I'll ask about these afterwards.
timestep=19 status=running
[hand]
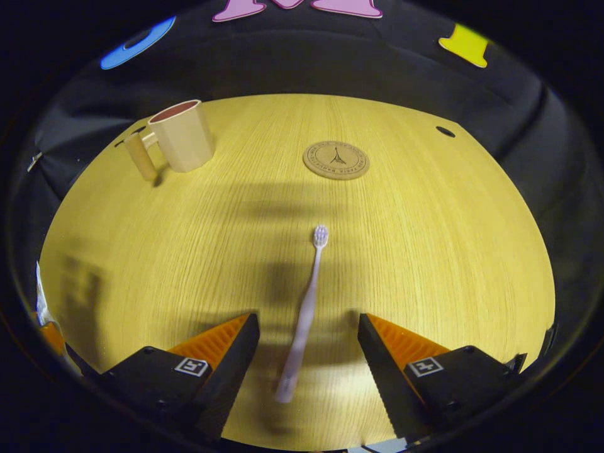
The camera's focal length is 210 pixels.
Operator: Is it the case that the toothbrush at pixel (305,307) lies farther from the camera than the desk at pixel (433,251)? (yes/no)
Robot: no
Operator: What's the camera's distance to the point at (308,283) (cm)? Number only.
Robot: 17.2
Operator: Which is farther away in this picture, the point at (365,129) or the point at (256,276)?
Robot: point at (365,129)
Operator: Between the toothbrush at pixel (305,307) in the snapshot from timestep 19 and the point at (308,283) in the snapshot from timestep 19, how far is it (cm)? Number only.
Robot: 2.8
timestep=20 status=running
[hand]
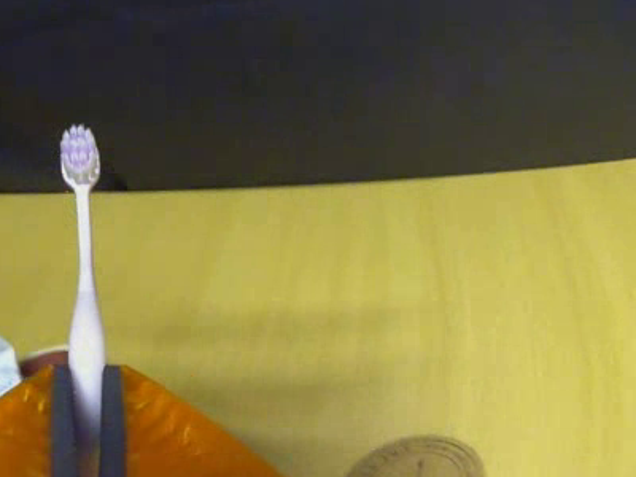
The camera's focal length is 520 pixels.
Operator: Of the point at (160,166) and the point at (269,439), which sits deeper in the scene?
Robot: point at (160,166)
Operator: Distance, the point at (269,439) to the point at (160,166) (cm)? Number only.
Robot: 34.1
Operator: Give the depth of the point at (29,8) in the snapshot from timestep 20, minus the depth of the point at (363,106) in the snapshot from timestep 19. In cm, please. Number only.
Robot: -6.7
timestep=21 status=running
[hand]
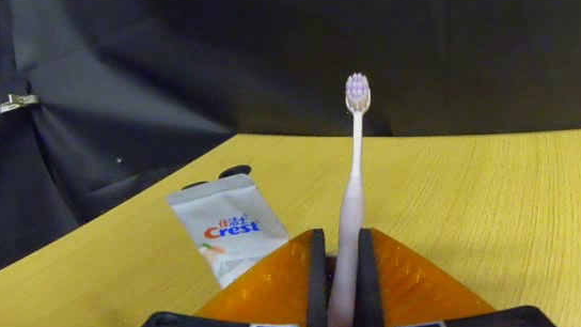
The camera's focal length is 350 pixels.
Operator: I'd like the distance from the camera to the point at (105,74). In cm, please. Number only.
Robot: 63.3
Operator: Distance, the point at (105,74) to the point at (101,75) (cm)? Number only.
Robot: 1.0
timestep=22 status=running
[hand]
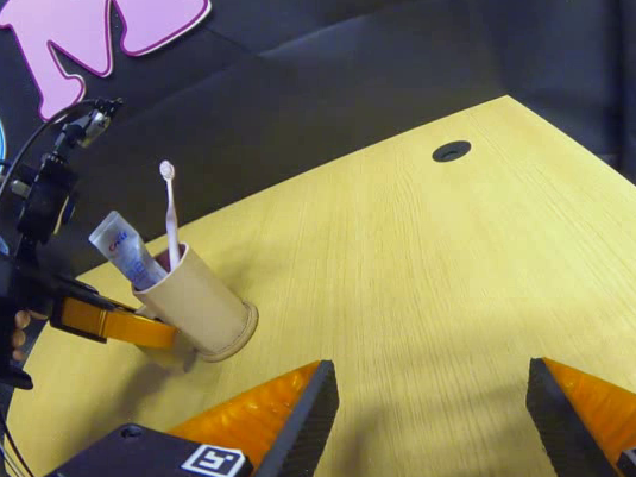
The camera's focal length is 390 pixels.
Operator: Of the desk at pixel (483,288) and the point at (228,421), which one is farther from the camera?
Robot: desk at pixel (483,288)
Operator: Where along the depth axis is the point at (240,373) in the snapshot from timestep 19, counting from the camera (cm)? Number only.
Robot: 8.7
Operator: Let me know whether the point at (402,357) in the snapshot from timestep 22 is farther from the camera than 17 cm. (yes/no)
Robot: yes
